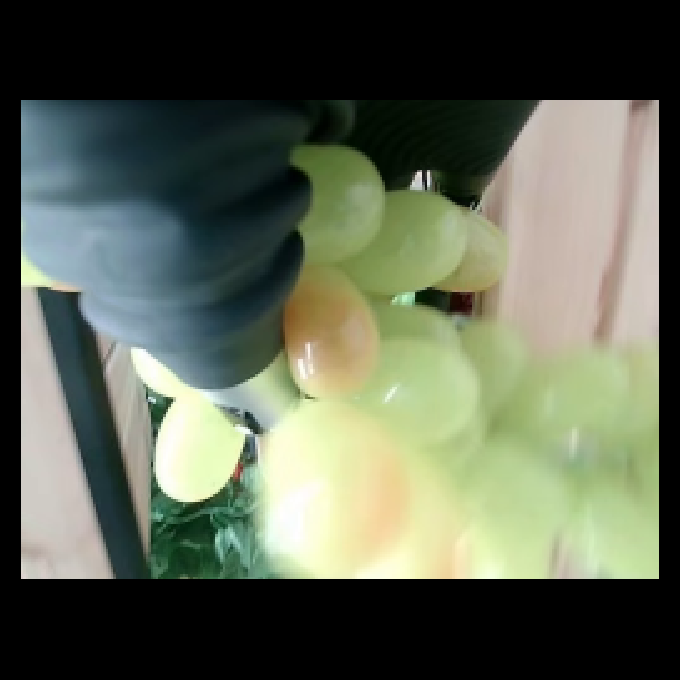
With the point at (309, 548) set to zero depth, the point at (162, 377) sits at 0.02 m.
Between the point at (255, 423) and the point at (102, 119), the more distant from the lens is the point at (255, 423).
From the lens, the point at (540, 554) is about 0.08 m away.
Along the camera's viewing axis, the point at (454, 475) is 0.09 m out.
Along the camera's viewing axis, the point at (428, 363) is 0.08 m out.
